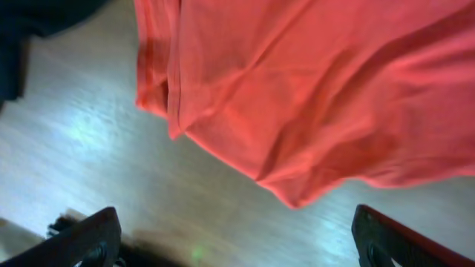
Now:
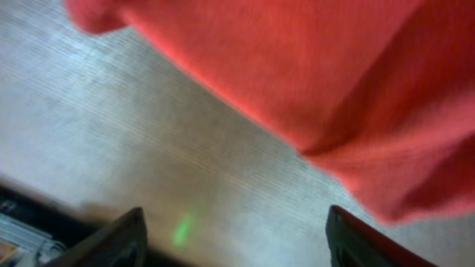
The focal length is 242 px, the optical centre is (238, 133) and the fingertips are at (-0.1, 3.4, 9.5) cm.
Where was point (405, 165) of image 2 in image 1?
[293, 180]
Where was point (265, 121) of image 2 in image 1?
[239, 167]
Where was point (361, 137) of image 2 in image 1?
[274, 170]
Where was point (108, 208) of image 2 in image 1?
[152, 232]
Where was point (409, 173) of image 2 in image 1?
[296, 184]
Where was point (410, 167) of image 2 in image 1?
[296, 181]
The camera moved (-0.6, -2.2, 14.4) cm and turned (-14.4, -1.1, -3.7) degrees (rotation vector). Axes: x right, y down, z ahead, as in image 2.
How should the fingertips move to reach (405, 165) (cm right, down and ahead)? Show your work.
In image 1: (293, 180)
Lens distortion: small
Corrected for the turn = (293, 180) rotated by (14.4, 1.1, 3.7) degrees = (296, 122)
Disparity in x = 296 - 405 = -109 px
Pixels from centre = 296 - 238 = 58 px
Depth = (focal length × move right - pixels from centre × move ahead) / disparity = (242 × (-0.6) - 58 × 14.4) / (-109) = (-145.2 - 835.2) / (-109) = -980.4 / (-109) = 9.0 cm
Right of the camera = (x - centre x) × depth / focal length = (405 - 238) × 9.0 / 242 = 6.2 cm
Down from the camera = (y - centre y) × depth / focal length = (165 - 133) × 9.0 / 242 = 1.2 cm
Offset = (right, down, depth) - fingertips = (6.2, 1.2, 9.0) - (-0.1, 3.4, 9.5) = (6.3, -2.2, -0.5) cm
Between the fingers? no
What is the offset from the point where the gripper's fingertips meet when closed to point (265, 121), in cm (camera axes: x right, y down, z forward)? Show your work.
In image 1: (239, 167)
Lens distortion: small
Corrected for the turn = (239, 167) rotated by (14.4, 1.1, 3.7) degrees = (243, 106)
Disparity in x = 243 - 265 = -22 px
Pixels from centre = 243 - 238 = 5 px
Depth = (focal length × move right - pixels from centre × move ahead) / disparity = (242 × (-0.6) - 5 × 14.4) / (-22) = (-145.2 - 72) / (-22) = -217.2 / (-22) = 9.9 cm
Right of the camera = (x - centre x) × depth / focal length = (265 - 238) × 9.9 / 242 = 1.1 cm
Down from the camera = (y - centre y) × depth / focal length = (121 - 133) × 9.9 / 242 = -0.5 cm
Offset = (right, down, depth) - fingertips = (1.1, -0.5, 9.9) - (-0.1, 3.4, 9.5) = (1.2, -3.9, 0.4) cm
Between the fingers? no
